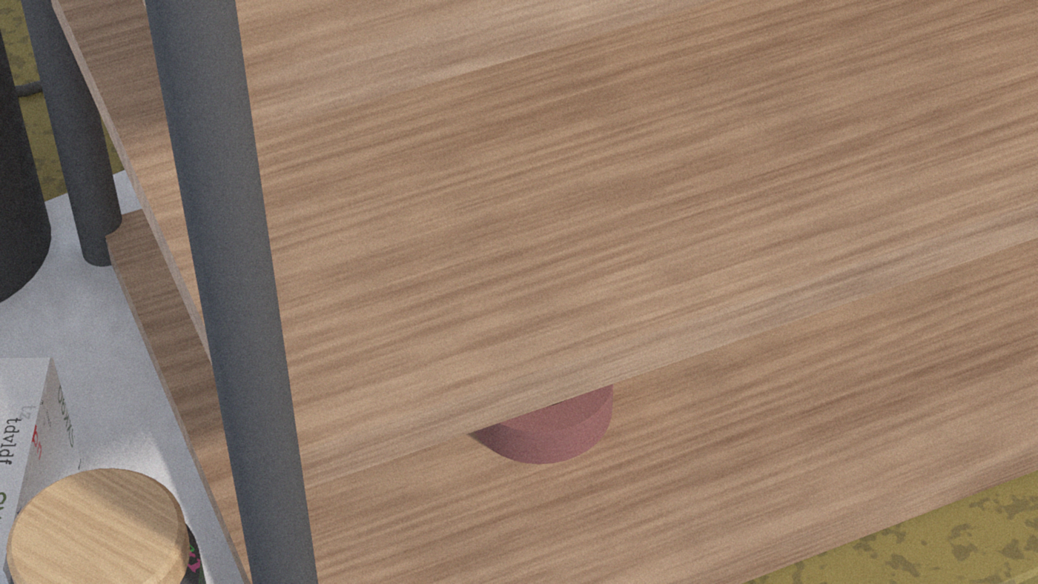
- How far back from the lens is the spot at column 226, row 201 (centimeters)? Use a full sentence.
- Relative to the camera, the spot at column 226, row 201 sits at a depth of 46.1 cm.
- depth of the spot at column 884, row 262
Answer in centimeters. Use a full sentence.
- By my estimate, the spot at column 884, row 262 is 60.8 cm from the camera.
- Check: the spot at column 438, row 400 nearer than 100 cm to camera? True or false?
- True.
